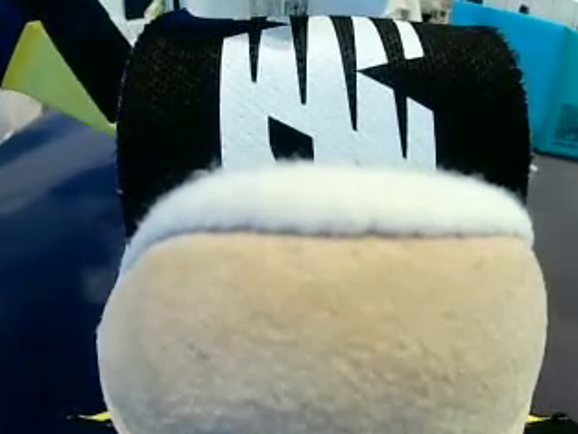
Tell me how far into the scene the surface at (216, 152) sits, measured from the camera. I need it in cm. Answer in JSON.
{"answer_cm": 5.0}
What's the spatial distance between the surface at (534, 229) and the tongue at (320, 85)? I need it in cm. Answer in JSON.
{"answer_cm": 24.4}
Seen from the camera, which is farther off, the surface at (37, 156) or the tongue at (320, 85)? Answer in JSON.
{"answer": "surface at (37, 156)"}
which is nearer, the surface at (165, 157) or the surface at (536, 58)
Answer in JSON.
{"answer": "surface at (165, 157)"}
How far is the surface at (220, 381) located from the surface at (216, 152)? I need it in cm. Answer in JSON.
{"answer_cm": 2.9}
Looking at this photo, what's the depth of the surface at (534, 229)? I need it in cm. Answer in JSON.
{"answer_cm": 23.2}
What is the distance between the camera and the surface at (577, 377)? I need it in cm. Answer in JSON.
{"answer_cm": 13.4}
